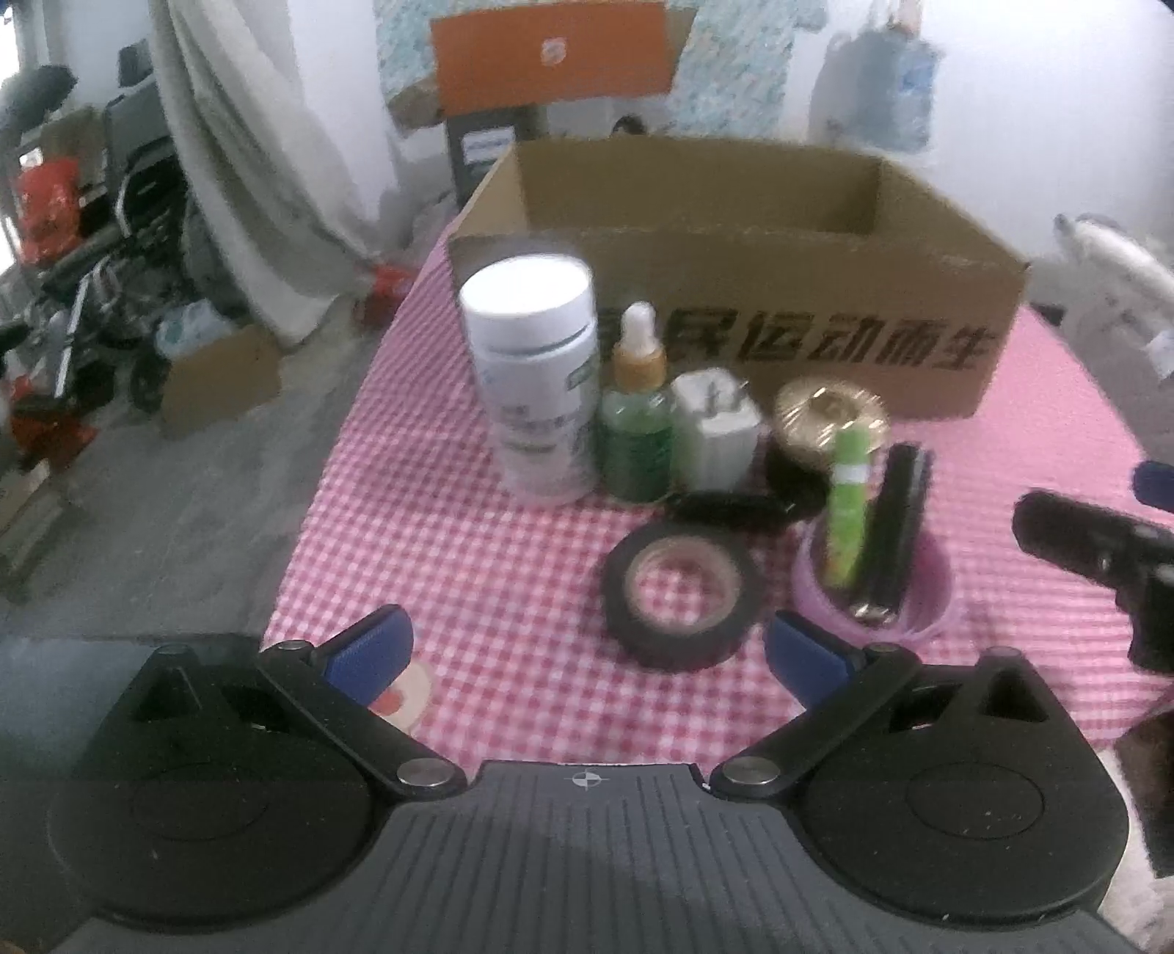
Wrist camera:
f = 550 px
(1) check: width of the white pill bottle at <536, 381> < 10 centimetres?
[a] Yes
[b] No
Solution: a
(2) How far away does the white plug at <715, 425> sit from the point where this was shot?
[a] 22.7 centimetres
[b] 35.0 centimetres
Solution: a
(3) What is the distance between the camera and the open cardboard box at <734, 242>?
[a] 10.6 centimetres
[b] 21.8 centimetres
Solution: b
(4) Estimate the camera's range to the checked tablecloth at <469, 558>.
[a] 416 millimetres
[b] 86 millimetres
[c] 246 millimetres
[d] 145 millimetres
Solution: c
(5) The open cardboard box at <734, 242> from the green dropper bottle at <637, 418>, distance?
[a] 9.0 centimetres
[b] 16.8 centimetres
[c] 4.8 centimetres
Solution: a
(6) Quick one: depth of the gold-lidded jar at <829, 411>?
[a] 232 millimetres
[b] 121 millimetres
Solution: a
